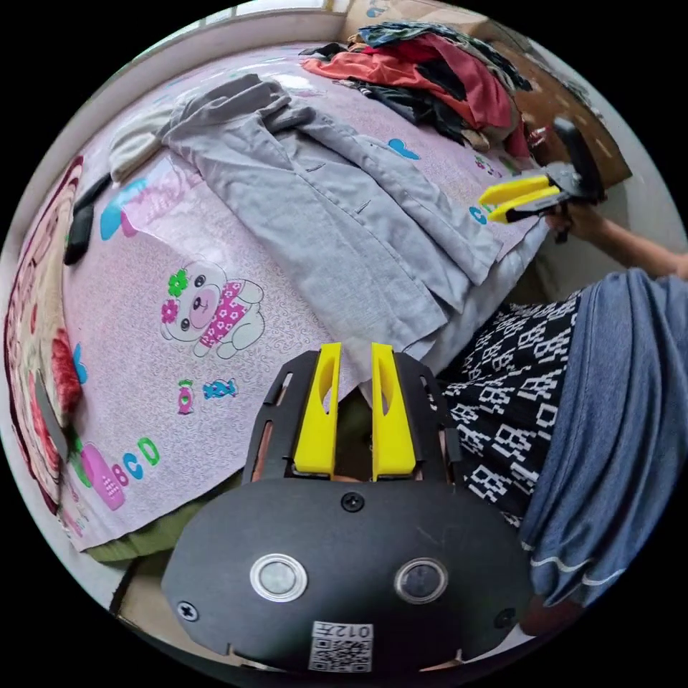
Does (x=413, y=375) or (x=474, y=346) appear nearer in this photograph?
(x=413, y=375)

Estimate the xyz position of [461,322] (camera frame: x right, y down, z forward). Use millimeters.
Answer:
(140, -33, 221)

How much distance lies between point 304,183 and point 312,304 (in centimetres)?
14.9

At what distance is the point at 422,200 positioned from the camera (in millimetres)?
197

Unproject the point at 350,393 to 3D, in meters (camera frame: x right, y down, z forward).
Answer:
(0.005, 0.044, 0.204)

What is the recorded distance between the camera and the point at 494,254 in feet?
0.66

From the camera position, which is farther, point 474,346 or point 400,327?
point 474,346

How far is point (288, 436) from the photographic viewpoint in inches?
2.75

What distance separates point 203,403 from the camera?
6.91 inches

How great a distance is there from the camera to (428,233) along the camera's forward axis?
0.21 meters

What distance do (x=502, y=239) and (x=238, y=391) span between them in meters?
0.45

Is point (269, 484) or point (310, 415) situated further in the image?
point (310, 415)

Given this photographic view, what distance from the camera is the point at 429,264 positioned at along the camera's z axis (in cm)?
19.7

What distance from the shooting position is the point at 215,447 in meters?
0.17

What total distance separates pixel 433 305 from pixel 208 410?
25.9 cm

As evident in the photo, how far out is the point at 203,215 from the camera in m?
0.18

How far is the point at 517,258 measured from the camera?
0.26m

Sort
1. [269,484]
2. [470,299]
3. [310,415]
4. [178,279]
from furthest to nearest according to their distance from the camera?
[470,299], [178,279], [310,415], [269,484]

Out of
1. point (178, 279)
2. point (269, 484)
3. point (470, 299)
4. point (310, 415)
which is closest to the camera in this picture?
point (269, 484)

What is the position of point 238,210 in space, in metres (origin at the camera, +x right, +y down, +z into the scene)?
(-0.124, -0.160, 0.179)

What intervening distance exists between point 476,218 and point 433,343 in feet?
0.80

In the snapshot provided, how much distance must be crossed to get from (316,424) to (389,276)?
0.16 meters

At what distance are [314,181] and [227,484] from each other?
36.2cm
